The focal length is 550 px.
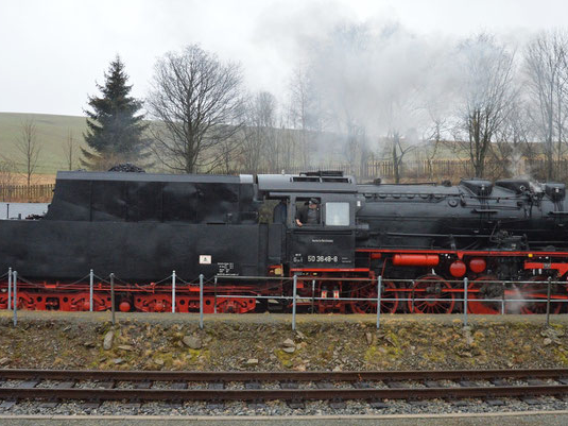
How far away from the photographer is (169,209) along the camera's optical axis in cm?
1330

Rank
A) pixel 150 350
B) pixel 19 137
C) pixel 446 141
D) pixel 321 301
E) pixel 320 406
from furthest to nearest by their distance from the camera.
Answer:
pixel 19 137, pixel 446 141, pixel 321 301, pixel 150 350, pixel 320 406

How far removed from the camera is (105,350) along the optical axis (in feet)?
37.5

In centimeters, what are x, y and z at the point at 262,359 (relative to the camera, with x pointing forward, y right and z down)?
(1104, -40, 286)

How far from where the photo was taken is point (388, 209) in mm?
13500

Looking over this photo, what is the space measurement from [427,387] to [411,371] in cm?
48

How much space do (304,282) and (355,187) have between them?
2599 millimetres

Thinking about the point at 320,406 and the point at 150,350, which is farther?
the point at 150,350

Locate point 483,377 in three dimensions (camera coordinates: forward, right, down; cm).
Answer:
(1005, 368, 304)

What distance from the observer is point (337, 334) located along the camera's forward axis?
38.5 ft

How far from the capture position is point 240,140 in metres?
33.3

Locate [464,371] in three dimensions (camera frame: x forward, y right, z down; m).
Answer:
(10.03, 3.32, 2.90)

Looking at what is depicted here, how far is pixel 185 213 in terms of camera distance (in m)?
13.3

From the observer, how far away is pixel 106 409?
29.3ft

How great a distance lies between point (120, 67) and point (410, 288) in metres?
22.3

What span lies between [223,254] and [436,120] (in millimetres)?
12911

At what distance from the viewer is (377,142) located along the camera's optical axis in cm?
2290

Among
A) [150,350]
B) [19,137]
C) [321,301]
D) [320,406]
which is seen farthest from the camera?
[19,137]

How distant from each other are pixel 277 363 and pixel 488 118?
64.5 ft

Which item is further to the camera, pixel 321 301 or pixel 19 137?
pixel 19 137

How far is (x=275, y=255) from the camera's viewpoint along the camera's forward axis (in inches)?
519

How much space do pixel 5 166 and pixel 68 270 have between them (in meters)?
34.2

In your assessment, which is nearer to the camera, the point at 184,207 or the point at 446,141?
the point at 184,207
